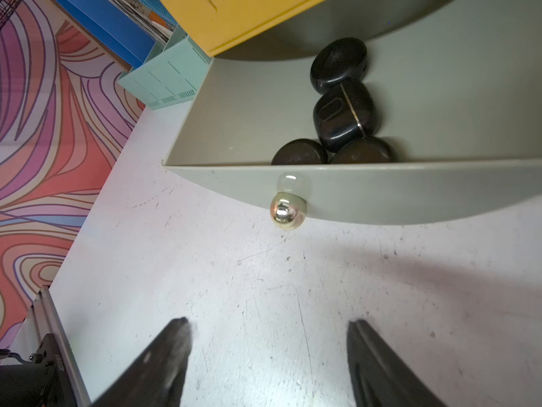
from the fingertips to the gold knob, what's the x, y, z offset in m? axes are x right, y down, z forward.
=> 0.008, -0.048, 0.040
